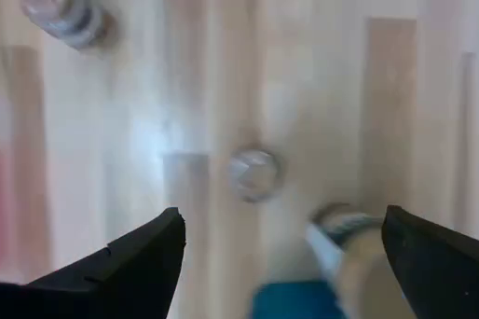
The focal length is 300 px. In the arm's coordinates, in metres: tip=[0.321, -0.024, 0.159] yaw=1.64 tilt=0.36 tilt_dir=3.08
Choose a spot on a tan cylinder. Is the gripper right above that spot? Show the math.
Tan cylinder: at (356, 261)
Spot straight below the gripper: (264, 200)
Error right in the picture ≈ 0.046 m
Error up in the picture ≈ -0.029 m
Picture right, in the arm's axes = (cos(yaw), sin(yaw)) = (cos(1.64), sin(1.64)) = (-0.069, 0.998)
Picture up, in the arm's axes = (-sin(yaw), cos(yaw)) = (-0.998, -0.069)
Move = error right × picture right + error up × picture up = 0.046 × (-0.069, 0.998) + (-0.029) × (-0.998, -0.069) = (0.026, 0.048) m
Target = tip + move = (0.321, -0.024) + (0.026, 0.048) = (0.347, 0.024) m
Distance to move = √(0.026² + 0.048²) = 0.055 m
Lined up (within 0.02 m)? 0.055 ≥ 0.02, so no
